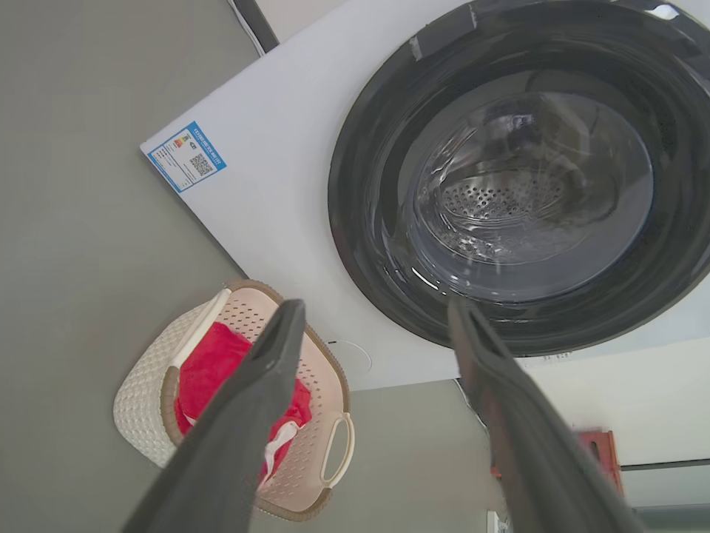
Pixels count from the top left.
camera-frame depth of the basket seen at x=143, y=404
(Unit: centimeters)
approximately 39.3 cm
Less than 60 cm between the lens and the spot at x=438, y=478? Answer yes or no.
no
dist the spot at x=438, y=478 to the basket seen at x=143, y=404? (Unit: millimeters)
approximately 998 mm
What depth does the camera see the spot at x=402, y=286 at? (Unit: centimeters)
approximately 56.9 cm
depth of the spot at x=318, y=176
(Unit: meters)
approximately 0.508 m
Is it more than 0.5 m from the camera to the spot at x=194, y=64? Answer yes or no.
yes
